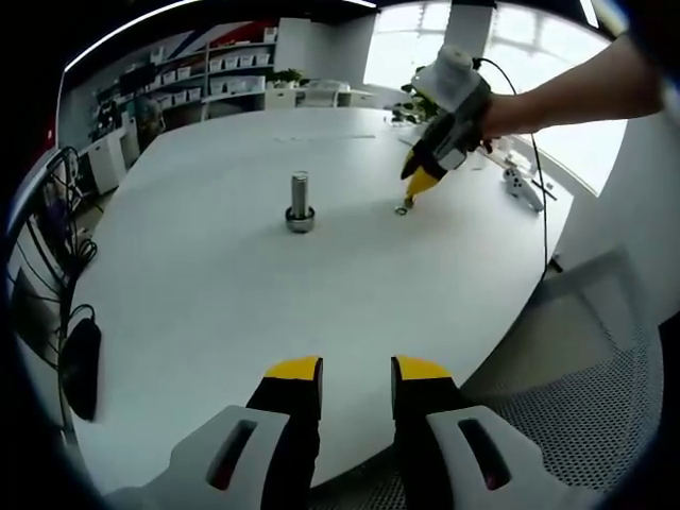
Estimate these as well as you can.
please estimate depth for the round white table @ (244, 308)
About 18.0 cm.

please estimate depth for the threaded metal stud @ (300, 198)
About 23.4 cm.

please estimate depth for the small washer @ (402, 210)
About 32.3 cm.

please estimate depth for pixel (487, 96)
About 16.8 cm.

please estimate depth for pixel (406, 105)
About 76.8 cm.

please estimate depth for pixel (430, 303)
About 21.3 cm.

